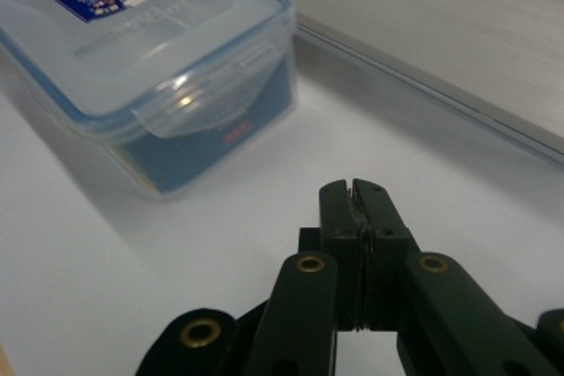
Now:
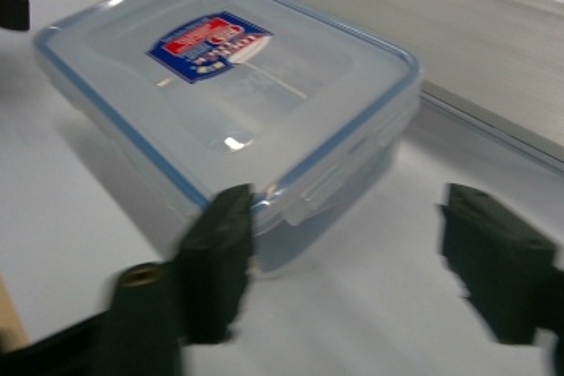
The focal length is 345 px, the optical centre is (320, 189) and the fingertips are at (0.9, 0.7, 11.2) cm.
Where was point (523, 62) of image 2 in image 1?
[510, 44]
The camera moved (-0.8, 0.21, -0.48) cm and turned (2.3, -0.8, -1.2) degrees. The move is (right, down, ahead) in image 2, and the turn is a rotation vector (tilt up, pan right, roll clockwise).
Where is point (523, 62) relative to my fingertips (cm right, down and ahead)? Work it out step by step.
In image 1: (510, 44)
Lens distortion: small
With the camera's turn undone = (510, 44) rotated by (-2.3, 0.8, 1.2) degrees = (516, 63)
Shift in x = 516 − 523 = -7 px, too small to triangulate
Depth by eye ≈ 23.7 cm
Right of the camera ≈ 14.1 cm
Down from the camera ≈ -8.8 cm
Offset = (right, down, depth) − fingertips = (14.1, -8.8, 23.7) − (0.9, 0.7, 11.2) = (13.2, -9.5, 12.5) cm
Would closing now pinch that exact spot? no
